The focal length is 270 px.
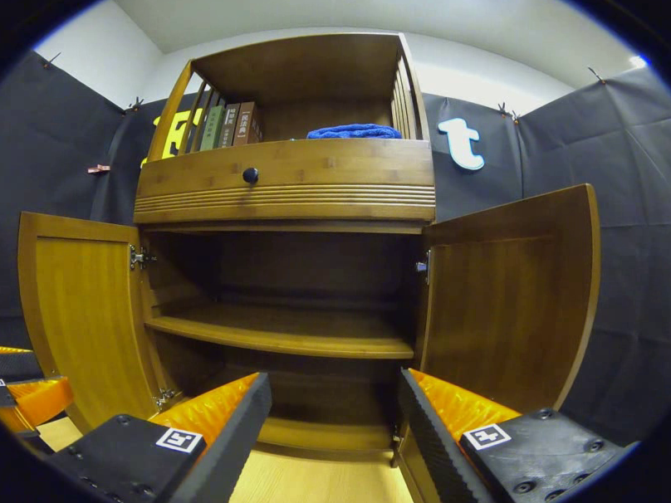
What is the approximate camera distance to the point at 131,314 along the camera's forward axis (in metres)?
0.347

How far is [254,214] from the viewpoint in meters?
0.367

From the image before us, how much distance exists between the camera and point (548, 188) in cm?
79.3

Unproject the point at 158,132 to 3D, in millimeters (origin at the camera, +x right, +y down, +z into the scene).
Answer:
(-365, -283, 405)

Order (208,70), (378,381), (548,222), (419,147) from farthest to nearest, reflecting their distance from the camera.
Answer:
(378,381)
(208,70)
(419,147)
(548,222)

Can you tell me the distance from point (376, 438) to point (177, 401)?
447 millimetres

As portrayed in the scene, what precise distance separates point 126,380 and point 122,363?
0.129 feet

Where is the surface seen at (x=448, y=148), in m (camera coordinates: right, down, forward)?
(0.463, -0.483, 0.945)

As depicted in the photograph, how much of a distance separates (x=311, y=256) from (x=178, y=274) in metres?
0.355

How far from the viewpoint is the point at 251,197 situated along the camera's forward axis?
1.211ft

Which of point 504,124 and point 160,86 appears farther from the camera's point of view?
point 504,124

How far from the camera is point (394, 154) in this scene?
360 millimetres

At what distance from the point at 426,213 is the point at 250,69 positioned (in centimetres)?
64.9

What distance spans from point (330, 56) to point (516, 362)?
2.542ft

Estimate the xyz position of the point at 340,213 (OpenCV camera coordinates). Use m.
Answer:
(0.007, -0.059, 0.360)

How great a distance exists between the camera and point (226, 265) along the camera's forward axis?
0.723 meters

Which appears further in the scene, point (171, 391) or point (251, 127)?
point (251, 127)

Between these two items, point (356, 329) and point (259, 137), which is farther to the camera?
point (259, 137)

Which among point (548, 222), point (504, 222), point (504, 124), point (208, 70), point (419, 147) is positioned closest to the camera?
point (548, 222)

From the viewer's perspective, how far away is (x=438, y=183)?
0.932 meters

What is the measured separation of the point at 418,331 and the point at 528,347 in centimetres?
23.8

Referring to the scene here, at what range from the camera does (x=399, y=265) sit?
2.356 ft

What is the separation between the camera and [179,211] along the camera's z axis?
37.3cm
